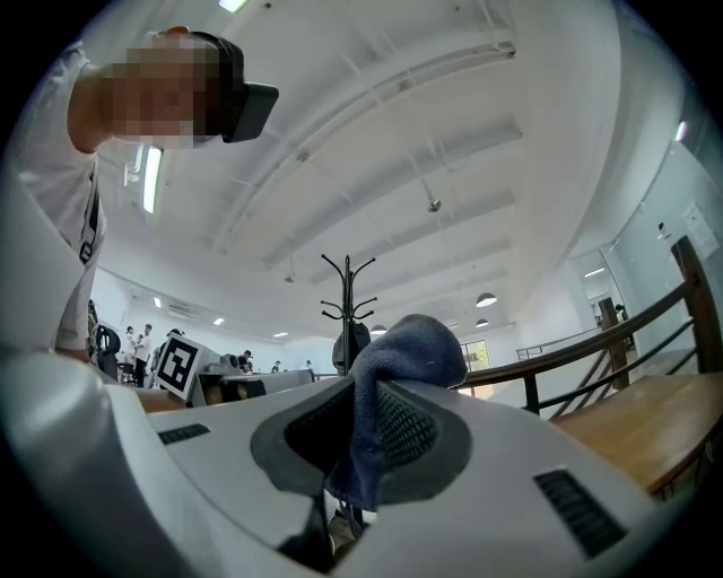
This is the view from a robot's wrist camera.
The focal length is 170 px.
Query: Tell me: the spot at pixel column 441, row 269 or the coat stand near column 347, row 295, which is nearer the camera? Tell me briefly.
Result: The coat stand near column 347, row 295, by the look of it.
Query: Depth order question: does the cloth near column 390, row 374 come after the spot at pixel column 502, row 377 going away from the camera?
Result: no
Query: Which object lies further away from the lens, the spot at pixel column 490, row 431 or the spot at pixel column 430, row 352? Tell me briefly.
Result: The spot at pixel column 430, row 352 is the farther one.
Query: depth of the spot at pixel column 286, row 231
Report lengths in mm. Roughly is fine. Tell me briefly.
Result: Around 3301 mm.
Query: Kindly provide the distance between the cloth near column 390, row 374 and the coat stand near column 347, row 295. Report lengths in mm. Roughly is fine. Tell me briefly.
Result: It comes to 876 mm.
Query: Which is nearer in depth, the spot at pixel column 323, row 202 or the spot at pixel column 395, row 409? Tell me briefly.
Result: Should be the spot at pixel column 395, row 409.
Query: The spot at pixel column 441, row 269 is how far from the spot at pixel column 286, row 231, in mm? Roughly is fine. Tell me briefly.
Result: About 4166 mm apart.
